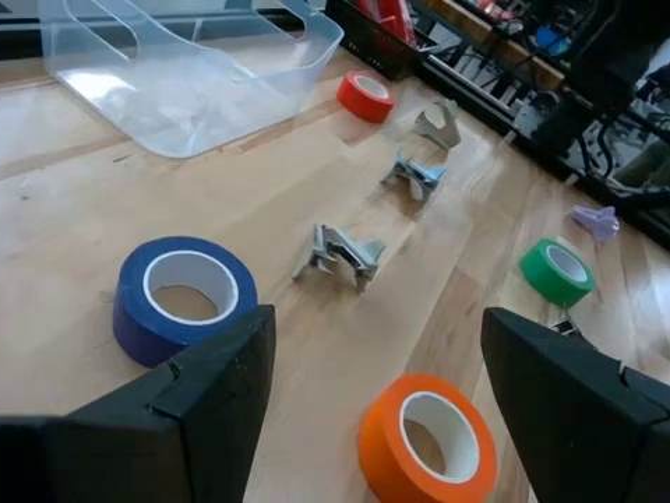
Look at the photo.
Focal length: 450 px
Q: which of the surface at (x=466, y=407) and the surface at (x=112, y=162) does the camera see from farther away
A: the surface at (x=112, y=162)
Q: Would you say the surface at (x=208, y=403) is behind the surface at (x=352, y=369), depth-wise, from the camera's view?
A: no
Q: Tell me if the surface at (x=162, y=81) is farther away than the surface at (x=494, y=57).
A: no
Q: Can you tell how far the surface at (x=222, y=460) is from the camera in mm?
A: 72 mm
